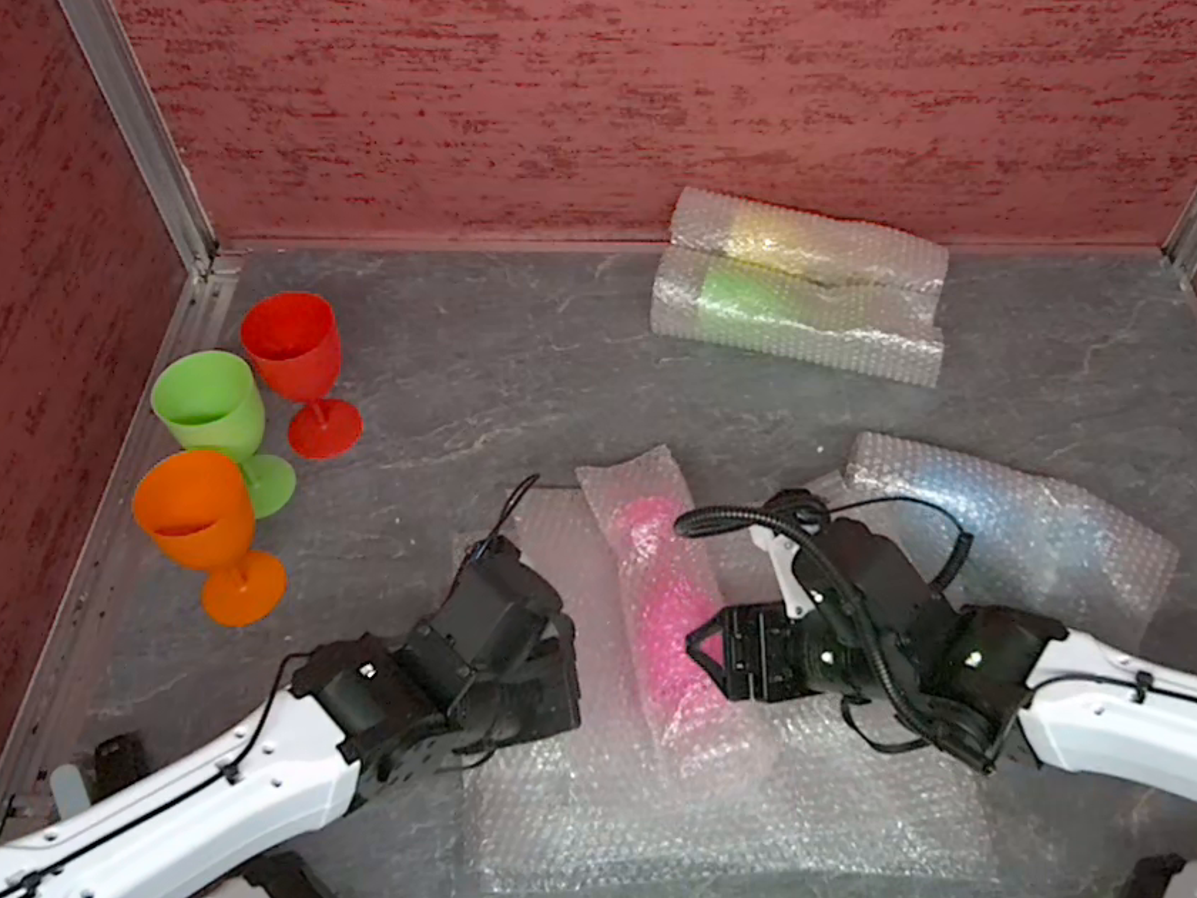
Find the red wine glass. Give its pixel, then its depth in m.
(294, 345), 0.920 m
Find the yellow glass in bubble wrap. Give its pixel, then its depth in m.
(821, 248), 1.127 m
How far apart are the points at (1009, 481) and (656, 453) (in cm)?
32.4
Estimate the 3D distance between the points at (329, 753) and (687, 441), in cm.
57.2
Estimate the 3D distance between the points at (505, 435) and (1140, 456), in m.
0.65
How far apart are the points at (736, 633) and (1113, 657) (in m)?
0.26
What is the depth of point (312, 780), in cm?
53.0
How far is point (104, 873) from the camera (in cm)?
46.1
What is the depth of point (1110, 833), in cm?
83.0
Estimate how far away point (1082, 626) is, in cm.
92.5
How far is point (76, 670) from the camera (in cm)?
93.0
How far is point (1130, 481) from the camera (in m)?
1.04
